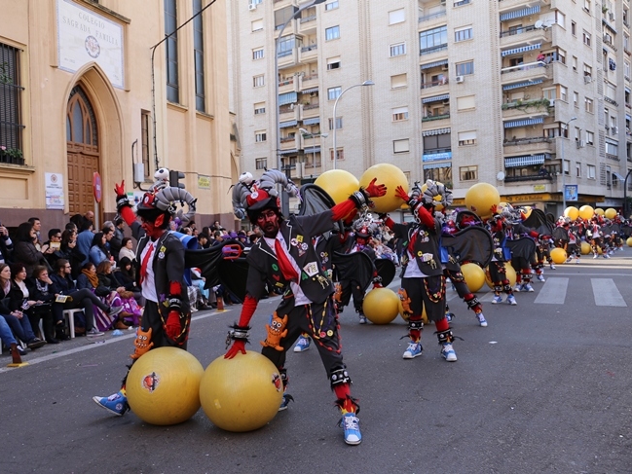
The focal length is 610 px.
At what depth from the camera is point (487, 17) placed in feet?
143

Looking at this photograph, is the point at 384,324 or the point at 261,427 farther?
the point at 384,324

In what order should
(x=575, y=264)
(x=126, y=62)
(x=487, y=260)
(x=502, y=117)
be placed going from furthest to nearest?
(x=502, y=117) > (x=575, y=264) > (x=126, y=62) > (x=487, y=260)

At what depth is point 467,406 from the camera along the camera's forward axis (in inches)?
213

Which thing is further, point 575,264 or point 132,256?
point 575,264

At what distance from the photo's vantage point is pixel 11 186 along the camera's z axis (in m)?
14.7

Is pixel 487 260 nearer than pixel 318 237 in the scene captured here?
No

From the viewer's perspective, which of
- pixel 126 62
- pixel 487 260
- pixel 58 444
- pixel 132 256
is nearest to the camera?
pixel 58 444

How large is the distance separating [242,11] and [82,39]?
40.5 meters

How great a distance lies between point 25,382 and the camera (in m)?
6.96

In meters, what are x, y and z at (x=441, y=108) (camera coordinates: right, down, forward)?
(9.54, -9.76, 46.63)

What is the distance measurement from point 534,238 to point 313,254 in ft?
35.0

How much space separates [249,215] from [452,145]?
42.6 m

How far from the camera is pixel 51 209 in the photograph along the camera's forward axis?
1562cm

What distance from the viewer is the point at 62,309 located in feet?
32.8

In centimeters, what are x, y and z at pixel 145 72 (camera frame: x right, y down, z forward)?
(-539, -521, 1942)

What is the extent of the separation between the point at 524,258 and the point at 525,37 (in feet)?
112

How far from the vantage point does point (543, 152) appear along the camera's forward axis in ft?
143

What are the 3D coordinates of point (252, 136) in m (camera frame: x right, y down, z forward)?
(-5.65, -8.96, 54.81)

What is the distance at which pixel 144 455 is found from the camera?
4425 mm

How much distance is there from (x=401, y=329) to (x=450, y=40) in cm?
3989

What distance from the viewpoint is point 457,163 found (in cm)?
4570

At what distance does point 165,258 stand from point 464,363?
3.73 meters
